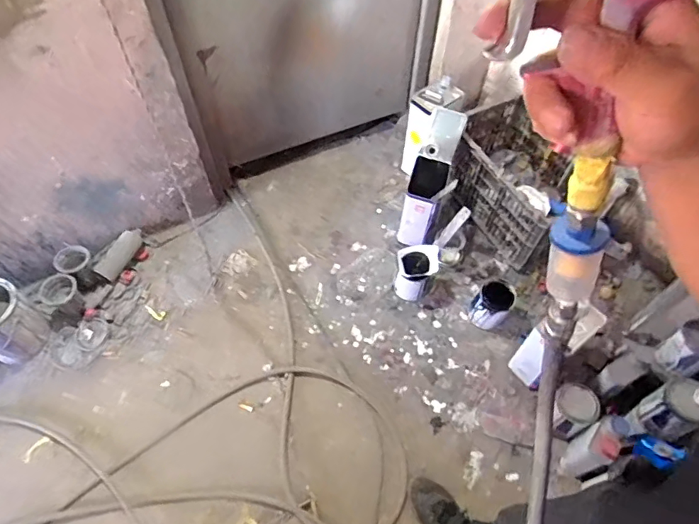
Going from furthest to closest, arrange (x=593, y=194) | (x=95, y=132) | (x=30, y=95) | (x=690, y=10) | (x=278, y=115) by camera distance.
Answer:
(x=278, y=115) > (x=95, y=132) > (x=30, y=95) > (x=593, y=194) > (x=690, y=10)

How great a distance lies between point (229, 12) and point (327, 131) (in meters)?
0.597

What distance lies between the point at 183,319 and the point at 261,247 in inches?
13.69

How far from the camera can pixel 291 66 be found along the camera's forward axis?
5.185 ft

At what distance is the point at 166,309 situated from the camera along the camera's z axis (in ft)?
4.992

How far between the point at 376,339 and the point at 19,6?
1.167 m

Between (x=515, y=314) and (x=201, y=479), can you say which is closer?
(x=201, y=479)

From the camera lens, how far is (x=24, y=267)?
1.486 metres

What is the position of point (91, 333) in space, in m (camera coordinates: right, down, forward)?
(-0.779, 0.217, 1.454)

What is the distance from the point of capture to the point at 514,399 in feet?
4.617

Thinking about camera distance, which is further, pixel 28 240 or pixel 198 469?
pixel 28 240

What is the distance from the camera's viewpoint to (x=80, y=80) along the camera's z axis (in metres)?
1.124

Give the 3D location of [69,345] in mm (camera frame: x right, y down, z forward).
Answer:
(-839, 252, 1446)

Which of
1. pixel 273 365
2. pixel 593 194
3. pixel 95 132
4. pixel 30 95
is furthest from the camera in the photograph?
pixel 273 365

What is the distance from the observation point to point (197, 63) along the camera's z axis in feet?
4.632

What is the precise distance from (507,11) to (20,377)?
1.633m

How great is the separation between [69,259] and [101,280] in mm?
127

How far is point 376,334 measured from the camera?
1.481 m

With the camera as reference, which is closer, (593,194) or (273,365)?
(593,194)

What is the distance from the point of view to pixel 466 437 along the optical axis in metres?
1.353

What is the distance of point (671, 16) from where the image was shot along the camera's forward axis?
0.224 m

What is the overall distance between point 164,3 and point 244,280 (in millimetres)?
816

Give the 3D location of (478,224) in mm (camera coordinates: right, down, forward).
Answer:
(472, -136, 1758)
